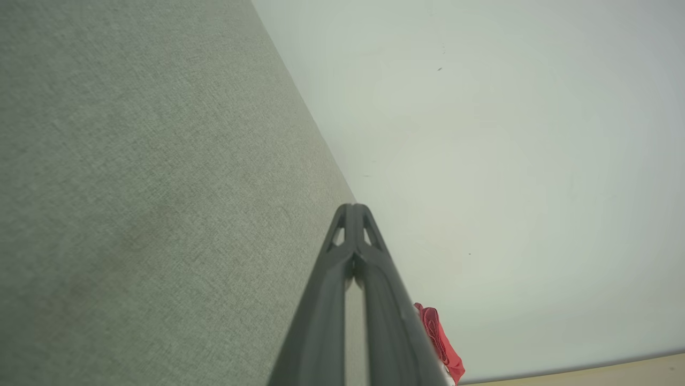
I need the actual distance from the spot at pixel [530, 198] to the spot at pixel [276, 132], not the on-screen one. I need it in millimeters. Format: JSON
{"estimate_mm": 693}
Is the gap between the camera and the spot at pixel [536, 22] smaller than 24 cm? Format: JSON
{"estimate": false}
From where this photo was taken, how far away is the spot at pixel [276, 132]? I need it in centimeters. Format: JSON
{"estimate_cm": 30.4}
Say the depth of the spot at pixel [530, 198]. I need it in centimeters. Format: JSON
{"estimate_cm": 68.0}
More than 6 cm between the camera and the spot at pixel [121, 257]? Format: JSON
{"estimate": true}
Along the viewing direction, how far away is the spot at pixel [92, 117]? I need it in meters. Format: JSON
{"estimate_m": 0.131}
